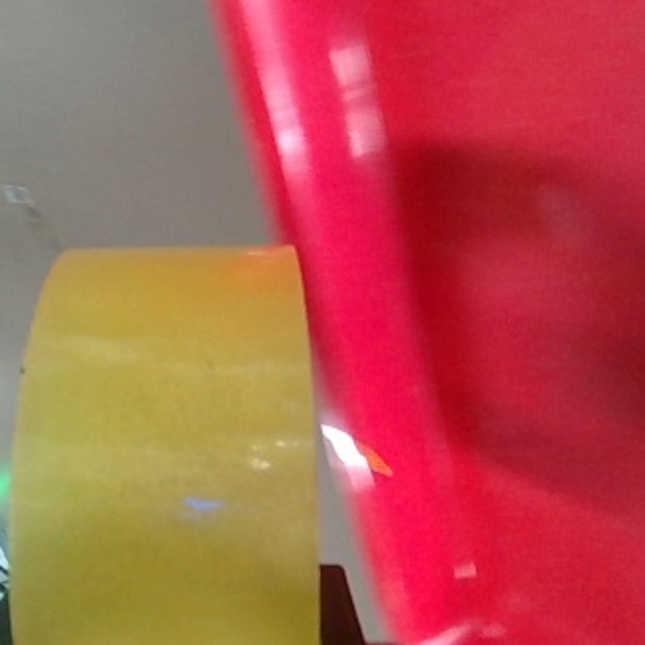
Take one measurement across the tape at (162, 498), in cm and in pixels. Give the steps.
Actual size ≈ 4.8 cm
Opposite edges: (11, 512), (316, 507)
Apparent size = sqrt((316 - 11)^2 + (512 - 507)^2) = 305 px
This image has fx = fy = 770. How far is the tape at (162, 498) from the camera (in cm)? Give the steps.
Depth = focal length * actual size / apparent size = 770 * 4.8 / 305 = 12.1 cm
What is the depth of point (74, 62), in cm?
34.1
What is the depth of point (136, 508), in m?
0.120
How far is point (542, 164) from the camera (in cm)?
19.8
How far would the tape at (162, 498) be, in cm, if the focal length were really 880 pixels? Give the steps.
Depth = focal length * actual size / apparent size = 880 * 4.8 / 305 = 13.8 cm
